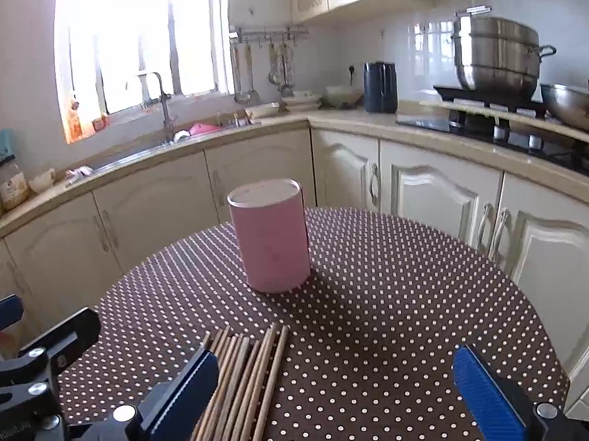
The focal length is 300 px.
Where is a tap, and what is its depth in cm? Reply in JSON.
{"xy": [164, 97], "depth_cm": 107.6}
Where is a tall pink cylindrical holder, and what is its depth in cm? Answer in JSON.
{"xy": [267, 210], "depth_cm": 29.5}
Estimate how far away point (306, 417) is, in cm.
21.7
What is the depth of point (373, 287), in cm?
34.9
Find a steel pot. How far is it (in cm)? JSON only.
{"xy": [498, 53], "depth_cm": 59.4}
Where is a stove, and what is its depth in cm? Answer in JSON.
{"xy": [569, 159], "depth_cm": 56.9}
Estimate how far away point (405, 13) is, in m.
1.09
